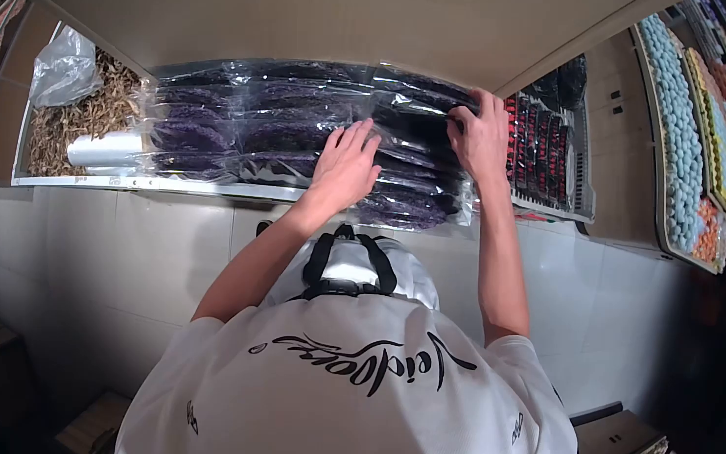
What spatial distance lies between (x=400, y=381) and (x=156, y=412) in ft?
0.681

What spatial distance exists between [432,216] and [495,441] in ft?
1.354

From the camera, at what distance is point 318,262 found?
489 millimetres

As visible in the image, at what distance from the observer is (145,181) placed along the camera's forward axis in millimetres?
564

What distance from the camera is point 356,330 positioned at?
1.010 ft

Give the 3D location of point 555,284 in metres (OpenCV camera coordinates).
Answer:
(1.432, 0.382, 1.861)

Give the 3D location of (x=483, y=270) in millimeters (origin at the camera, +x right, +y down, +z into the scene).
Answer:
(187, 65, 437)

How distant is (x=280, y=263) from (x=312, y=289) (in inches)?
2.53

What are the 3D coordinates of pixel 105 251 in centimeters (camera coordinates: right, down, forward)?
(-188.8, 13.3, 159.7)

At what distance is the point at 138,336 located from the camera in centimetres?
169.6

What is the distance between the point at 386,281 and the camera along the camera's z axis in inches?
18.33

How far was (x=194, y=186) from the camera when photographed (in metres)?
0.578

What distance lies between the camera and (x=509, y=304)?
15.71 inches

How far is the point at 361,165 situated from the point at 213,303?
28.6 cm

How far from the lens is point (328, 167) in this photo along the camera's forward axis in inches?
16.99

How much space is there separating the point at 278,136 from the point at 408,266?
0.332m

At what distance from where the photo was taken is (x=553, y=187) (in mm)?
563

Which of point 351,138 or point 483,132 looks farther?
point 351,138

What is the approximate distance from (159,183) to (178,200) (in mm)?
1140
